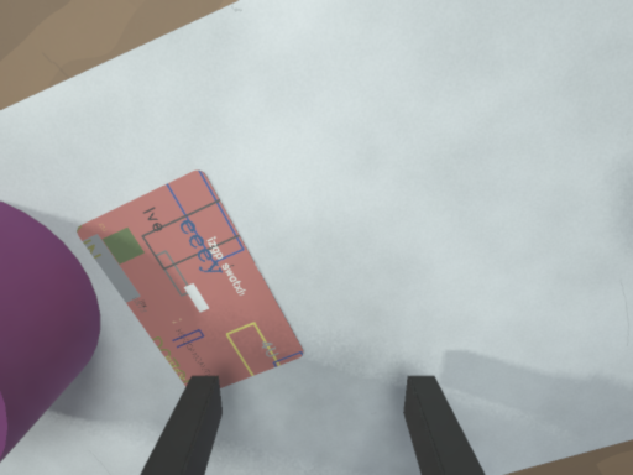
direct distance the surface at (134, 224)–the card near (192, 282): 30 millimetres.
camera-to-card near (192, 282) distance: 142 millimetres.
greater camera distance (the surface at (134, 224), the surface at (45, 437)): The surface at (45, 437).
spatial distance the surface at (121, 88) to the surface at (597, 458): 257 millimetres.
the surface at (328, 165) distance to camera: 128 millimetres.
camera range to the surface at (121, 88): 119 millimetres.
the surface at (43, 262) depth from viewpoint: 125 millimetres.
more distant: the surface at (597, 458) or the surface at (205, 0): The surface at (597, 458).
